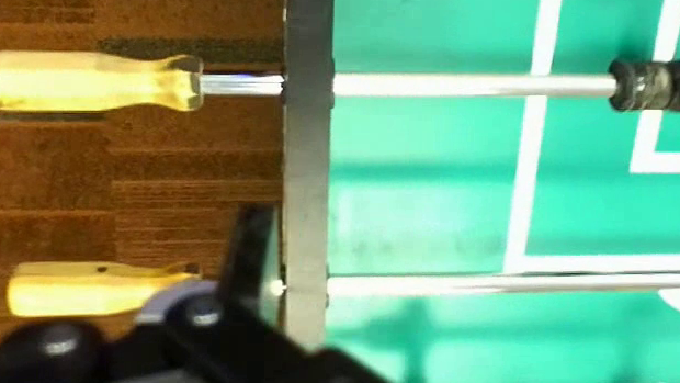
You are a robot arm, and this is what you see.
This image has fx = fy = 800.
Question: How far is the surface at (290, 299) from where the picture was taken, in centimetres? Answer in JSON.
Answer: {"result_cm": 55.6}

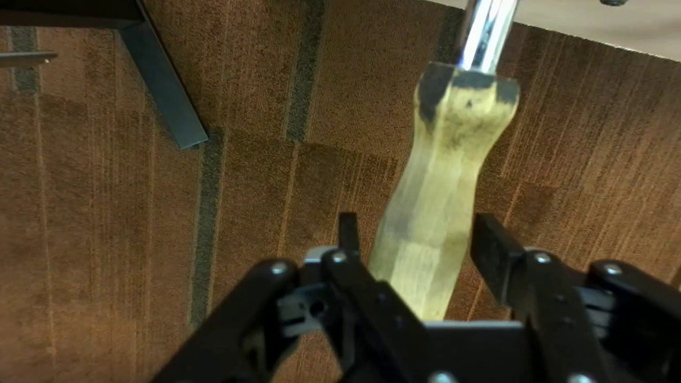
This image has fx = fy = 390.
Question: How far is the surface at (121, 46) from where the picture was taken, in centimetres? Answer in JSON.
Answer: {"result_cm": 89.2}

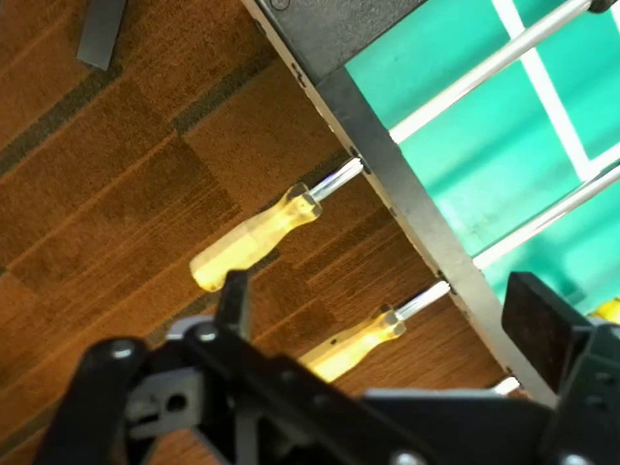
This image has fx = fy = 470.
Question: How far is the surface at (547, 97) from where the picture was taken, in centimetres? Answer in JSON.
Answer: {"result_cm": 49.5}

